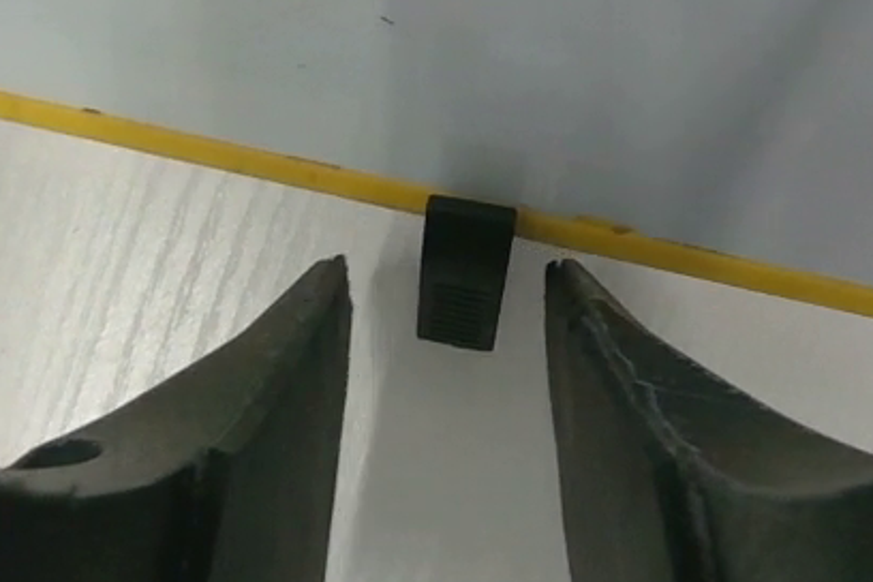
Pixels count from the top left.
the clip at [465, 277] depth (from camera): 14.6 cm
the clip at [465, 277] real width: 1.4 cm
